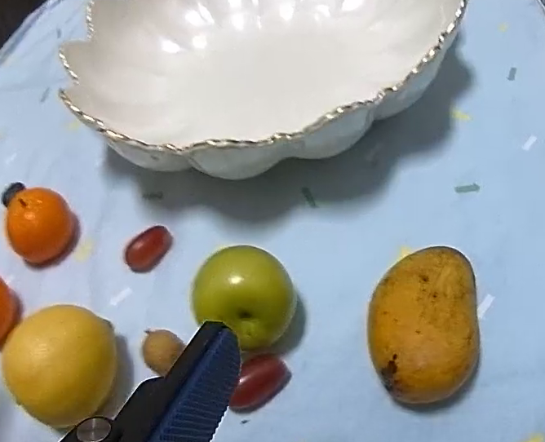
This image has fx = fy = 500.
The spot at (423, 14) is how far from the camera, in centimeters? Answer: 31 centimeters.
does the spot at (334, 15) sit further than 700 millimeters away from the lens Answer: No.
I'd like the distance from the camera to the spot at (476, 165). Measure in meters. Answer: 0.27 meters.
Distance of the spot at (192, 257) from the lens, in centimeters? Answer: 28 centimeters.
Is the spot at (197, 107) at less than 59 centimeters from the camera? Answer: Yes.
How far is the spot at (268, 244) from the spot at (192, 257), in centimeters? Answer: 4 centimeters.
